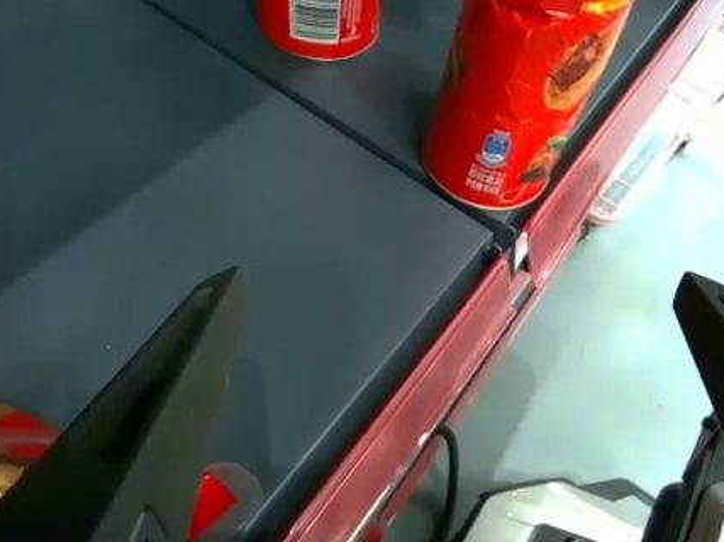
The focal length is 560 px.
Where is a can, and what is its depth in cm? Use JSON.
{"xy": [531, 49], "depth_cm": 21.0}
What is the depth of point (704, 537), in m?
0.391
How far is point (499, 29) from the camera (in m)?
0.209
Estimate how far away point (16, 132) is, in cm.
25.1
